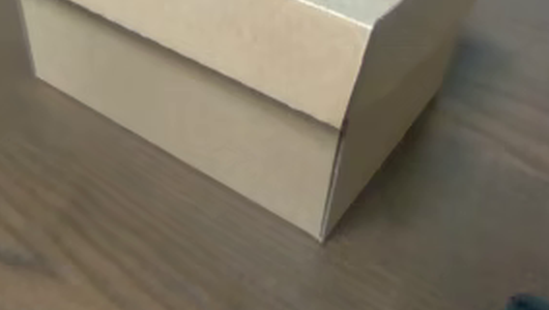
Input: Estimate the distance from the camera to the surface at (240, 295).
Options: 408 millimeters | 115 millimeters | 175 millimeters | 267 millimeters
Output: 267 millimeters
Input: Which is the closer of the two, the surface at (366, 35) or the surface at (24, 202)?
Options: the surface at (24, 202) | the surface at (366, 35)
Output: the surface at (366, 35)
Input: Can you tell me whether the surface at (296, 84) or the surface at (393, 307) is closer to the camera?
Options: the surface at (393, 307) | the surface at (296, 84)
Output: the surface at (296, 84)
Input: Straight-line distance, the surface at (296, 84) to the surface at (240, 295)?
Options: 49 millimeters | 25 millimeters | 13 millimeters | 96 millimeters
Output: 96 millimeters
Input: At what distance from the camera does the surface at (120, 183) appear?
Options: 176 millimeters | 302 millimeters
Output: 302 millimeters
